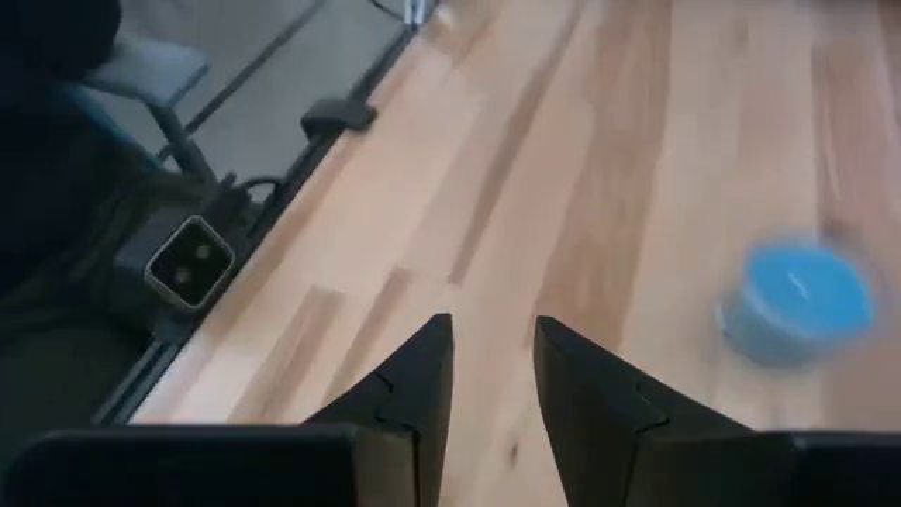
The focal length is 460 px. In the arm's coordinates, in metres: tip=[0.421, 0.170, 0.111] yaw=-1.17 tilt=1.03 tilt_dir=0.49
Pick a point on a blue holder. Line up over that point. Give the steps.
Blue holder: pixel (789, 299)
Spot straight below the gripper: (518, 461)
Gap right in the picture ~ 0.117 m
Gap up in the picture ~ 0.050 m
Picture right, in the arm's axes = (cos(yaw), sin(yaw)) = (cos(-1.17), sin(-1.17)) = (0.390, -0.921)
Picture up, in the arm's axes = (-sin(yaw), cos(yaw)) = (0.921, 0.390)
Move = gap right * picture right + gap up * picture up = 0.117 * (0.390, -0.921) + 0.050 * (0.921, 0.390) = (0.092, -0.088) m
Goal = tip + move = (0.421, 0.170) + (0.092, -0.088) = (0.513, 0.082) m
Distance to move = sqrt(0.092**2 + (-0.088)**2) = 0.127 m
Lined up already (within 0.02 m)? 0.127 >= 0.02, so no
